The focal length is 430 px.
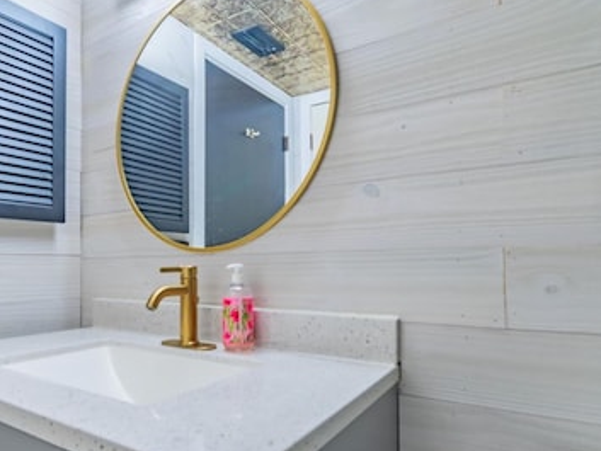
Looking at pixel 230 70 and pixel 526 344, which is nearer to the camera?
pixel 526 344

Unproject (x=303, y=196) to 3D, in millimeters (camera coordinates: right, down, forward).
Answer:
(0, -55, 913)

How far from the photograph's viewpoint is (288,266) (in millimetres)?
915

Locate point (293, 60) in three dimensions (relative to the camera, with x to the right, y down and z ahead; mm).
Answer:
(-23, -336, 952)

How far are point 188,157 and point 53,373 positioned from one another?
1.96 ft

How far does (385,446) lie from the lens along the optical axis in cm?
71

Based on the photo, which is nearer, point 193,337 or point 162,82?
point 193,337

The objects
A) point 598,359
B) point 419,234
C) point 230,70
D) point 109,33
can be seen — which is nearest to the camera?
point 598,359

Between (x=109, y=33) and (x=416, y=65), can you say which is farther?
(x=109, y=33)

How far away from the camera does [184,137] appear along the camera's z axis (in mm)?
1104

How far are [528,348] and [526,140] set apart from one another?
32 cm

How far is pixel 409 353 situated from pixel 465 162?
340mm

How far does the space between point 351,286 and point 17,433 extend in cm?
60

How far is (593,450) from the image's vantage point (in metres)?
0.66

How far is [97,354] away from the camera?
0.93 m

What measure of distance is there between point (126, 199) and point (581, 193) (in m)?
0.99

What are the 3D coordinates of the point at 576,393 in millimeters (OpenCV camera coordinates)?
(401, 254, 675)

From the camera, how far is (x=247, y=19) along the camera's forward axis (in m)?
1.03

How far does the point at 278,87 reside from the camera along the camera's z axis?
965mm

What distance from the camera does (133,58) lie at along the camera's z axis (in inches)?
47.3

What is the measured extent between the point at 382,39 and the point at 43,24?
2.98 feet

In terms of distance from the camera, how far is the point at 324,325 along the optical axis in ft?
2.78

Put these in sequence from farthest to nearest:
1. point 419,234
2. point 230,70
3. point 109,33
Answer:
point 109,33 > point 230,70 > point 419,234
